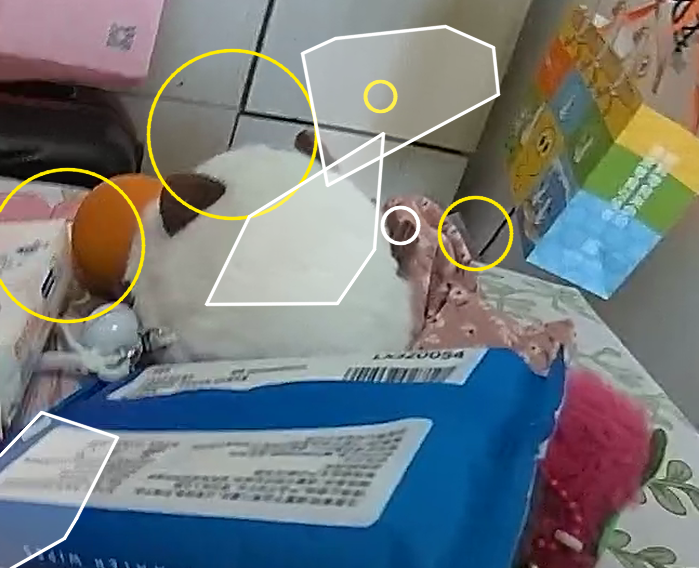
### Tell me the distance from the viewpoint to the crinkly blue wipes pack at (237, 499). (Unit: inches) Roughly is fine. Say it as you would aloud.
five inches

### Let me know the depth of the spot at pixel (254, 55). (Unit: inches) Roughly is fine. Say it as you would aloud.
thirty-eight inches

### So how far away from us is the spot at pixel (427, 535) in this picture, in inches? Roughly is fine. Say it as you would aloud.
five inches

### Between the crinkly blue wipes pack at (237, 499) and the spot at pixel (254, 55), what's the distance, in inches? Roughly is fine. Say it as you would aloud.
thirty-five inches

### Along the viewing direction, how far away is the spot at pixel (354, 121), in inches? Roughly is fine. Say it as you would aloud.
forty-one inches

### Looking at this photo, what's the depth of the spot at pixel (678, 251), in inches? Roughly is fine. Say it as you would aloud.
twenty-nine inches

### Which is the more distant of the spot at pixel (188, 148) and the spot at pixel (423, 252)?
the spot at pixel (188, 148)

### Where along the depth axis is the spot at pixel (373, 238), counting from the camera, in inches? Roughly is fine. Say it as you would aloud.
eight inches

